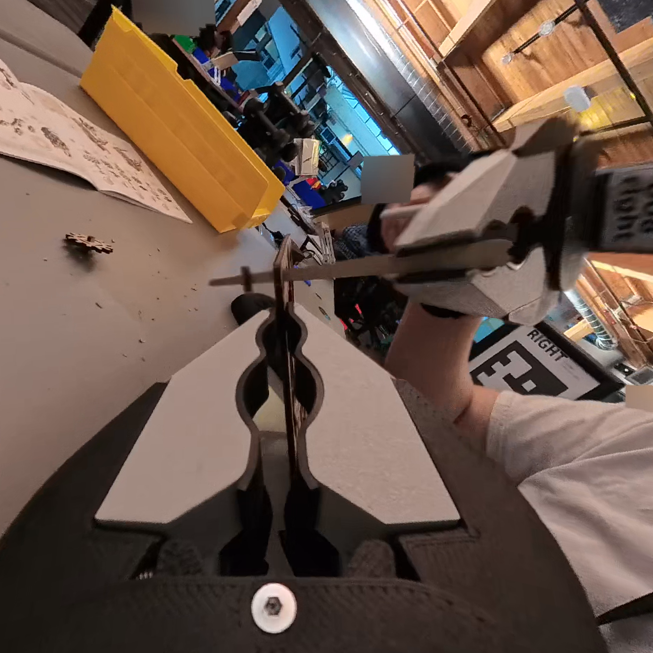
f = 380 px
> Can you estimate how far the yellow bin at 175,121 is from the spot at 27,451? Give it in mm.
490 millimetres
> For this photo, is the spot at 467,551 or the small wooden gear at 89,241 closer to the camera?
The spot at 467,551
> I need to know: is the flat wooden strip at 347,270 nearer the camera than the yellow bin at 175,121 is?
Yes
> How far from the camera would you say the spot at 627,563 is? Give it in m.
0.278 metres
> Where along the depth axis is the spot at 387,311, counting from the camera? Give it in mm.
4741 millimetres
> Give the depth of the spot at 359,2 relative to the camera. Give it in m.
5.263 metres
